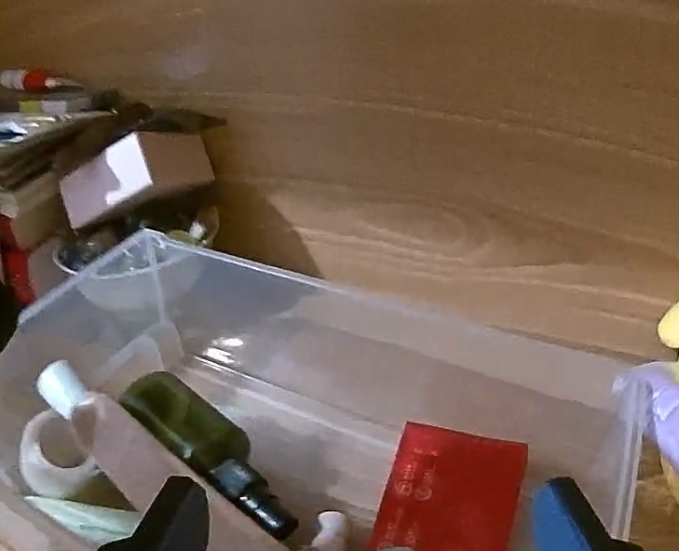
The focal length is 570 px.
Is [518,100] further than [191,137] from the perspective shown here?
No

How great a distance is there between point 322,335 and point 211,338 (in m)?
0.077

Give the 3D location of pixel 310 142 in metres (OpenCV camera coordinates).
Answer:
(-0.018, -0.081, 0.346)

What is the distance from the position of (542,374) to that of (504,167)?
0.131 metres

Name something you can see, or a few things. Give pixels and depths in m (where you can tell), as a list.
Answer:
- tape roll [52,458]: 0.222 m
- white cap [61,386]: 0.223 m
- red packet [453,509]: 0.209 m
- dark green bottle [201,439]: 0.221 m
- clear plastic bin [369,318]

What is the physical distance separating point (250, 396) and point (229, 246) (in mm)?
136

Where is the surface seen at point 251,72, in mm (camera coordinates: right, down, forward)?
(-54, -126, 337)

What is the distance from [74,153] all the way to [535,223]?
0.886 feet

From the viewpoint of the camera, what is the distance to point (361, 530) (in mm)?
218

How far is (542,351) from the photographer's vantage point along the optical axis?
0.221 meters

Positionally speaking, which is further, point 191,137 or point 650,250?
point 191,137

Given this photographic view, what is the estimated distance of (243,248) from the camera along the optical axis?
0.399 m

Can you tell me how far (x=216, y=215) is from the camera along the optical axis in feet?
1.183

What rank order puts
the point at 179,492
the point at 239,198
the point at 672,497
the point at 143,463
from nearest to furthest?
the point at 179,492 → the point at 143,463 → the point at 672,497 → the point at 239,198

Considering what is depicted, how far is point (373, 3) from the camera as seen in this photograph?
11.47 inches

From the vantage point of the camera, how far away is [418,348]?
0.248 m

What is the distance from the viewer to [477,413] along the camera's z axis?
0.253 meters

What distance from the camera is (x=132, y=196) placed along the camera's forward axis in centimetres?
31.9
